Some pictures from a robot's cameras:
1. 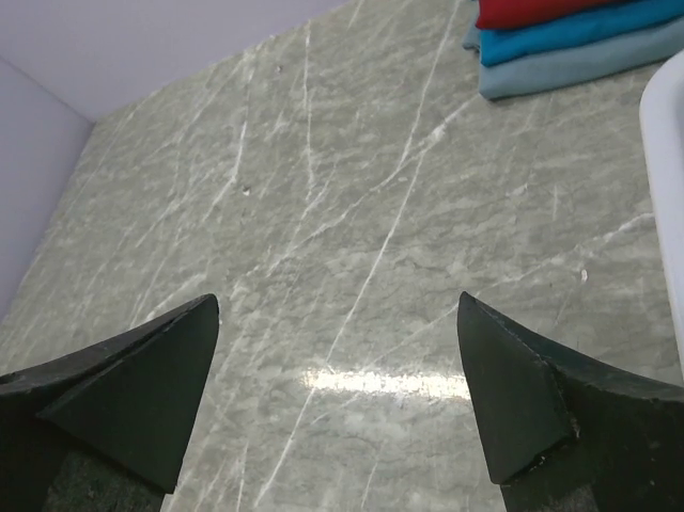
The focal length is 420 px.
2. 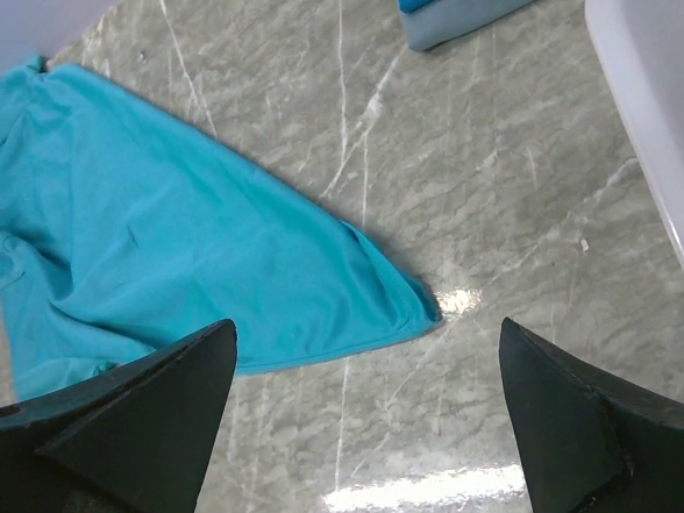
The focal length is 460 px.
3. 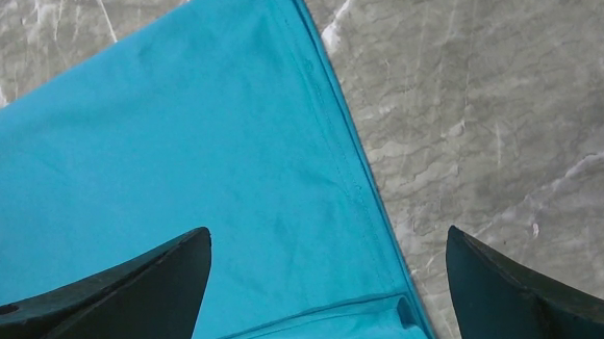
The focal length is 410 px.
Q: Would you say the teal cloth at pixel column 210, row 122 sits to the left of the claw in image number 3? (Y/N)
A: Y
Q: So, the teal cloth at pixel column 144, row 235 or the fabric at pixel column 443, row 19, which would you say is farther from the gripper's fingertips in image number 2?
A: the teal cloth
